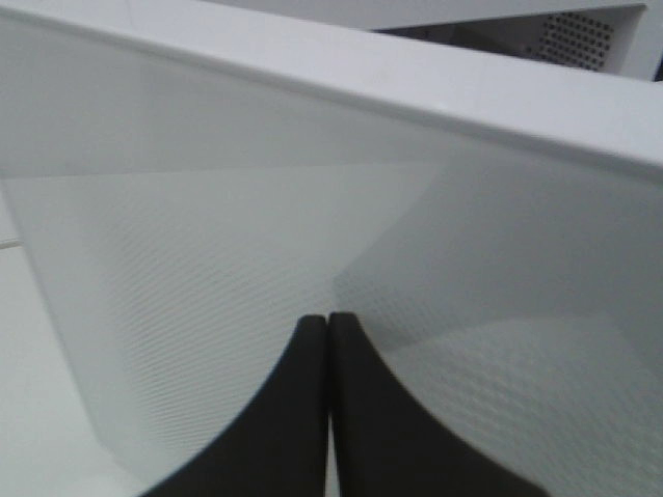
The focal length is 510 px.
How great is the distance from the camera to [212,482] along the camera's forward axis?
6.2 centimetres

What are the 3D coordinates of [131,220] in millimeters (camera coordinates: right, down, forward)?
(-61, -9, 157)

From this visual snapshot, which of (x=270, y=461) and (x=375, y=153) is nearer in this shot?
(x=270, y=461)

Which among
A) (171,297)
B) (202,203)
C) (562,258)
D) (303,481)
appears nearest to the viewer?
(303,481)

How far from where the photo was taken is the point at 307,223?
0.118 m

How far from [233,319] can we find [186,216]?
3.5 cm

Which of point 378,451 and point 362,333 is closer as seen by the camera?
point 378,451

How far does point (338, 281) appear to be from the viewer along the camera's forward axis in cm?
12.2

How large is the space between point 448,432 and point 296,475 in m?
0.023

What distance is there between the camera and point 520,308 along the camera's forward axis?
100 millimetres

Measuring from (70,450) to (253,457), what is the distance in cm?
30.0

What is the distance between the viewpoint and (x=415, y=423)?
2.98 inches

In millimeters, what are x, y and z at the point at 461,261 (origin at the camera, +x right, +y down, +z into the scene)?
(26, 3, 101)

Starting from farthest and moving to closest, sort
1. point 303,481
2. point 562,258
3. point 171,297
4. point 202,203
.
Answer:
point 171,297 > point 202,203 > point 562,258 > point 303,481

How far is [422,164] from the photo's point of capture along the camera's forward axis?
0.095m

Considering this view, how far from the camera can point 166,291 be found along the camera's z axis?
16.7cm

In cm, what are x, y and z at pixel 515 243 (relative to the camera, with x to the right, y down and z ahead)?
(3.3, -0.1, 9.3)

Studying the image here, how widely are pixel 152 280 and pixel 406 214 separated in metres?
0.101

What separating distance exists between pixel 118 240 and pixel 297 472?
0.410 ft

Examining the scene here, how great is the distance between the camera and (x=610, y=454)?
0.108 m

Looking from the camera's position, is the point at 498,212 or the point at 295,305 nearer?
the point at 498,212

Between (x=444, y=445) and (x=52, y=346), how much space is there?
0.379 m

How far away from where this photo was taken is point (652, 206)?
78 millimetres
